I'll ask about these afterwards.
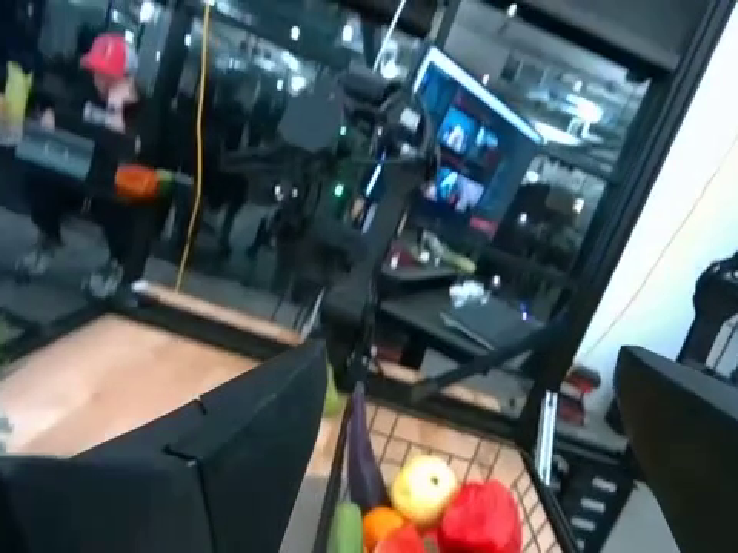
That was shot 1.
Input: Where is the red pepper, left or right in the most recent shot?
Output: Right
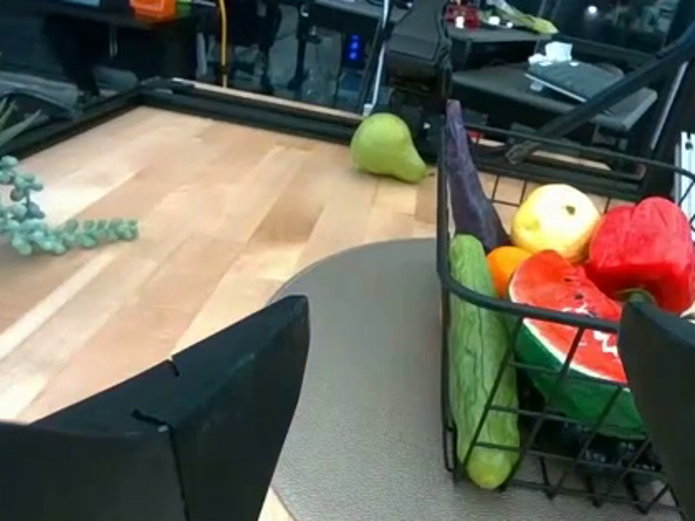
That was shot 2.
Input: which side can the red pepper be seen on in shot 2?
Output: Right
